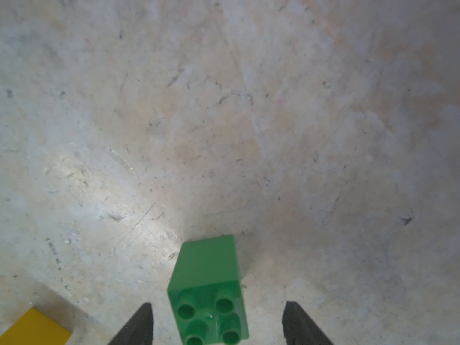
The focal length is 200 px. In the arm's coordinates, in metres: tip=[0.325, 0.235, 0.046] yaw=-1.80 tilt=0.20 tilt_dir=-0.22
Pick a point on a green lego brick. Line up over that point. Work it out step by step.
Green lego brick: pixel (208, 290)
Going straight down, the gripper lands at: (223, 306)
Offset right in the image: about -0.007 m
Offset up in the image: about 0.014 m
Image right, in the arm's axes = (cos(yaw), sin(yaw)) = (cos(-1.80), sin(-1.80)) = (-0.227, -0.974)
Image up, in the arm's axes = (-sin(yaw), cos(yaw)) = (0.974, -0.227)
Move = offset right * image right + offset up * image up = -0.007 * (-0.227, -0.974) + 0.014 * (0.974, -0.227) = (0.015, 0.004) m
New position = tip + move = (0.325, 0.235) + (0.015, 0.004) = (0.340, 0.239) m
Length of the move = sqrt(0.015^2 + 0.004^2) = 0.016 m
Lined up before moving (within 0.02 m)? 0.016 < 0.02, so yes
